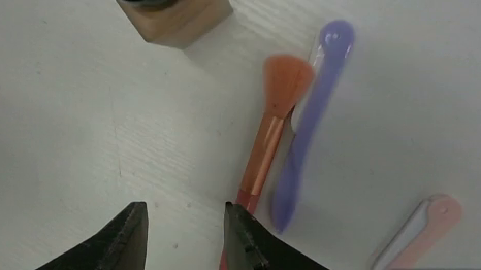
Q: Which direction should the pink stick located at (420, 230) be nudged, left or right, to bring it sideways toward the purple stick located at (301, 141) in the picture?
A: Left.
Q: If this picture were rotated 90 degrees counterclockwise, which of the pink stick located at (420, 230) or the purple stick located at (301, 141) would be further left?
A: The purple stick.
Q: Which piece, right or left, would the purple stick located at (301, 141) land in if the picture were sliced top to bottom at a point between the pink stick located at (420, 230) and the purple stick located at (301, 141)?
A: Left.
